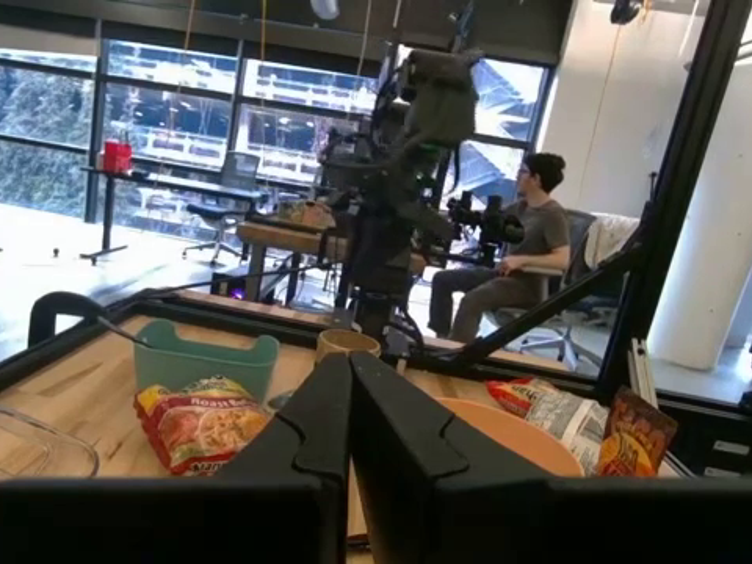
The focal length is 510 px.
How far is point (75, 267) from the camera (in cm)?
423.0
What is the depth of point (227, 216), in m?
4.191
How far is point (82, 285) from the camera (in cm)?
381.1
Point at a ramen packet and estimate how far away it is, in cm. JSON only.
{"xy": [204, 420], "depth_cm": 42.2}
